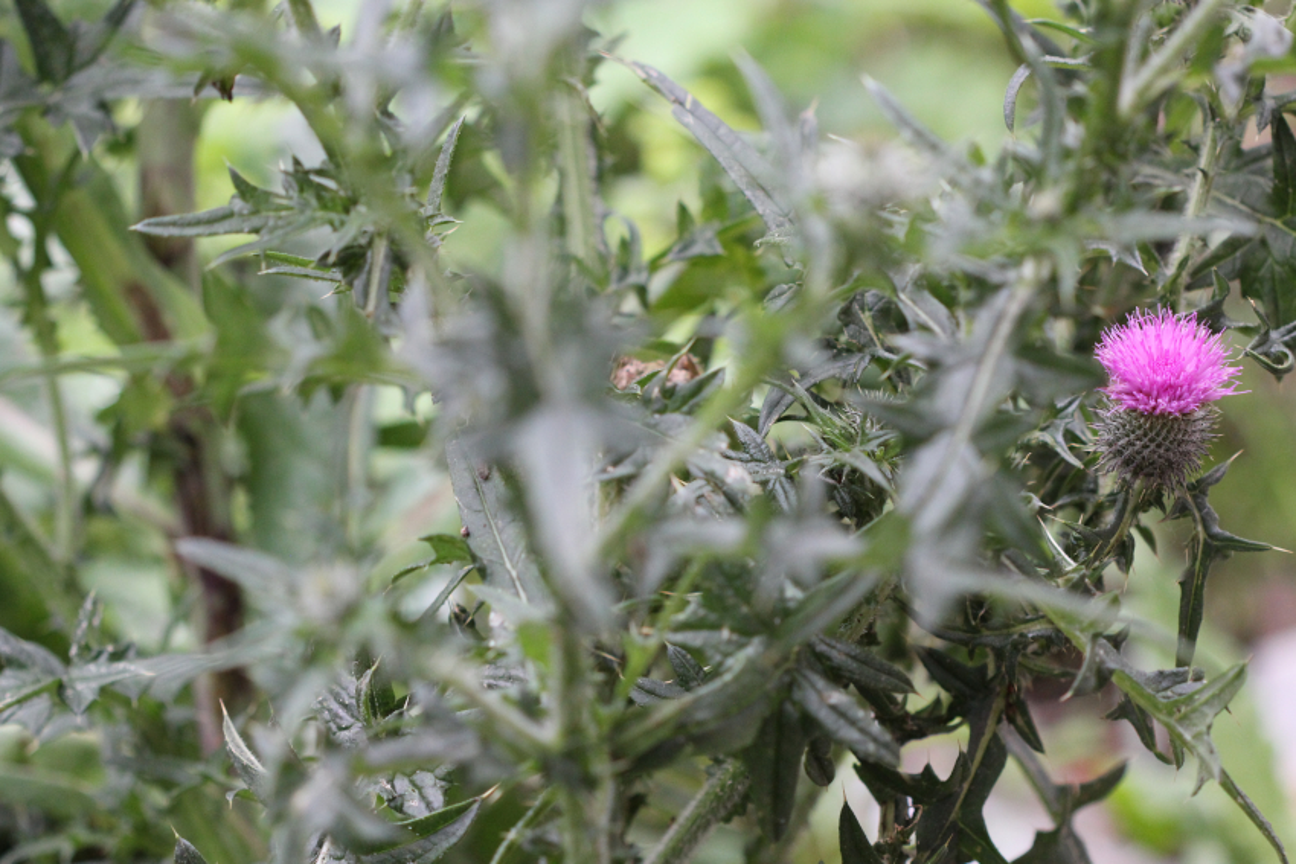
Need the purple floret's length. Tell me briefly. Best guess, 0.029 meters.
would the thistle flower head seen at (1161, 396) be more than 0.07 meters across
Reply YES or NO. NO
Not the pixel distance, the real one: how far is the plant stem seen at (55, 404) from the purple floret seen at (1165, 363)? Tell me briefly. Estimated: 0.306 meters.
